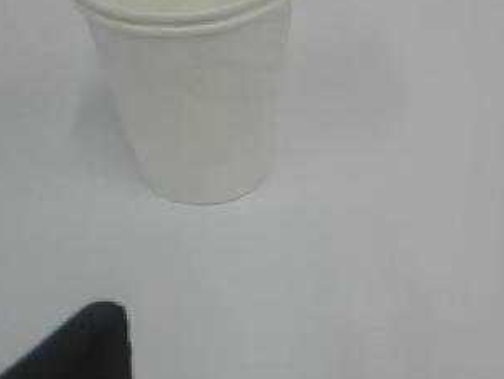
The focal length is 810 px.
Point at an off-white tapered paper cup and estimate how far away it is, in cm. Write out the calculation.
Location: (186, 51)
Endpoints: (95, 44), (280, 69)
Size in the image = √((280 - 95)² + (69 - 44)²) = 187 px
Actual size ≈ 6.0 cm
Depth = focal length · actual size / size in the image = 810 · 6.0 / 187 = 26.0 cm
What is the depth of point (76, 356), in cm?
9.9
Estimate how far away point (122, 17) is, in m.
0.240
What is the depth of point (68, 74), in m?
0.358
